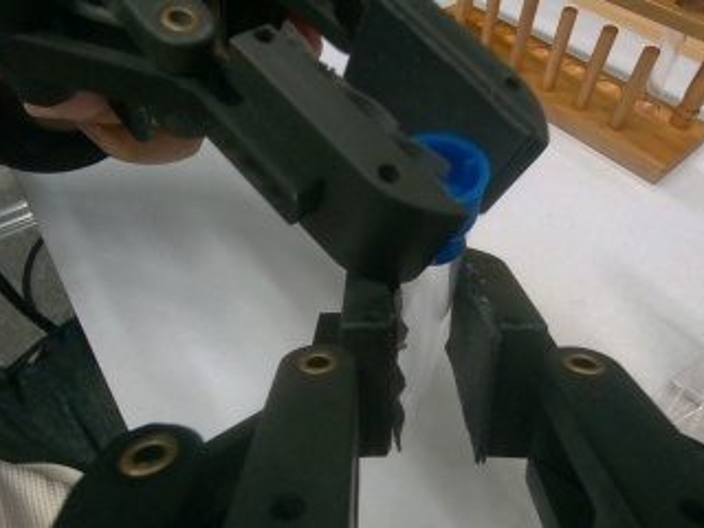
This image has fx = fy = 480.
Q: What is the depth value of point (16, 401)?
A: Looks like 28.5cm.
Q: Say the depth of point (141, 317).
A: 25.6cm or so.
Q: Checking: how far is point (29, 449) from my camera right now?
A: Looks like 26.8cm.
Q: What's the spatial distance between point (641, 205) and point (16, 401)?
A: Around 39.7cm, point to point.
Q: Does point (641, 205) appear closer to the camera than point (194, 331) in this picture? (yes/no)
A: no
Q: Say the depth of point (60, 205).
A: Roughly 30.6cm from the viewpoint.
